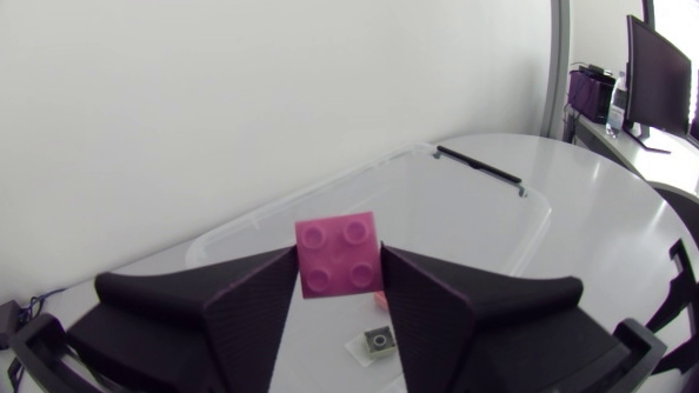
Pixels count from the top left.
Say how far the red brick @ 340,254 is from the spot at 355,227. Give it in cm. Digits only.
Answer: 1.2
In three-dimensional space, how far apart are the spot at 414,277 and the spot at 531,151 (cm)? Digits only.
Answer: 76.7
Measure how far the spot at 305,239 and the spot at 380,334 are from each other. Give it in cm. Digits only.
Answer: 22.8
